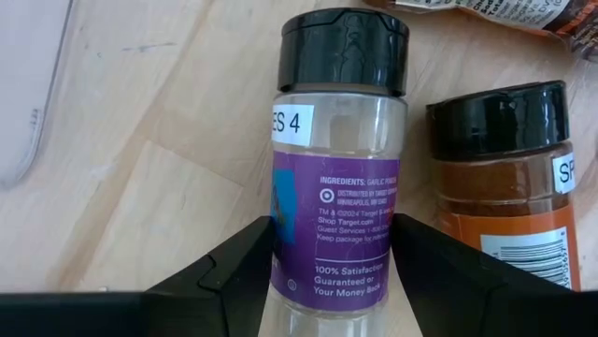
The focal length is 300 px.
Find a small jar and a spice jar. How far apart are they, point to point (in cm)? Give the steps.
Small jar: pixel (339, 110), depth ≈ 8.2 cm
Spice jar: pixel (501, 148), depth ≈ 9.2 cm
Difference across the image ≈ 5.2 cm
Depth difference = 9.2 - 8.2 = 1.0 cm
Total distance = √(difference across the image² + depth difference²) = √(5.2² + 1.0²) = 5.3 cm
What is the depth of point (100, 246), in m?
0.127
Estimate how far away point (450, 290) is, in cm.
6.9
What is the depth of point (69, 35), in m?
0.112
